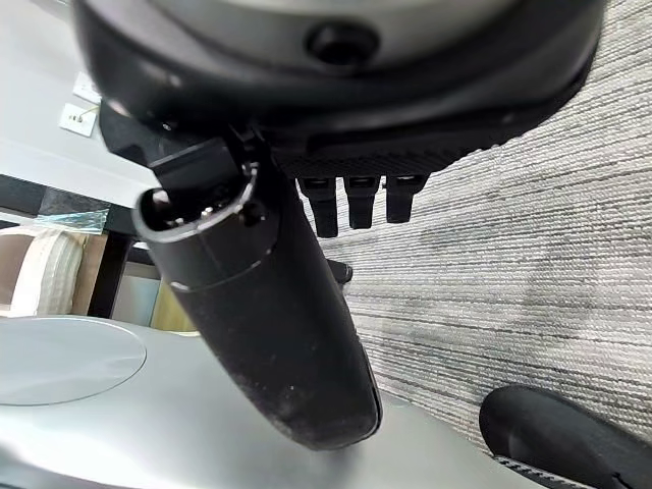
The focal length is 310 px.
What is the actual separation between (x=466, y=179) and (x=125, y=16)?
56.9 cm

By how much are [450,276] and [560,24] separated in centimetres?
51.9

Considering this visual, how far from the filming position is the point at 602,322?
0.369 m

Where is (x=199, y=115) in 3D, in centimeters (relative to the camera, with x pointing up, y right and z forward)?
(2.3, -2.0, 5.0)

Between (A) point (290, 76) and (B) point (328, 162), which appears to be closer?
(A) point (290, 76)

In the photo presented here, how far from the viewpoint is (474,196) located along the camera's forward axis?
51.6 centimetres

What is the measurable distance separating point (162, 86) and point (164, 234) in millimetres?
24

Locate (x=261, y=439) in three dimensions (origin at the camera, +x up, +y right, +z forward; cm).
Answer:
(-6.4, -2.2, 10.6)

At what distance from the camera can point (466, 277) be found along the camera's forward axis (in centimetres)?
50.3

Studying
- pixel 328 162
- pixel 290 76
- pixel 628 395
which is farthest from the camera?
pixel 628 395

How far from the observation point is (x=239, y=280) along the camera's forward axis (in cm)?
6.1

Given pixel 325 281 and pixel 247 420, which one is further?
pixel 247 420

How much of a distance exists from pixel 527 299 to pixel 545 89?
0.467 metres

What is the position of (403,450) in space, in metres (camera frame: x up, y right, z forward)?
(-0.074, 0.030, 0.116)

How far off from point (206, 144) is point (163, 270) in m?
0.026

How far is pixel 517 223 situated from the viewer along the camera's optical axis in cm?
46.0

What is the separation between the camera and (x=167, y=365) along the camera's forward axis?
0.465 feet

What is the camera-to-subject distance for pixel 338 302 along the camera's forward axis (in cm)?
8.0

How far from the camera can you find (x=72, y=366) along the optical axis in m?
0.140

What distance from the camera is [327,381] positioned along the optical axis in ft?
0.261

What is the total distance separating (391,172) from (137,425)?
11.4cm

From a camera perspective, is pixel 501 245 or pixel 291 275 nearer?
pixel 291 275

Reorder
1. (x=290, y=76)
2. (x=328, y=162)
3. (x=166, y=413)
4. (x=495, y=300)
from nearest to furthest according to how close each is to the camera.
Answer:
(x=290, y=76) < (x=328, y=162) < (x=166, y=413) < (x=495, y=300)
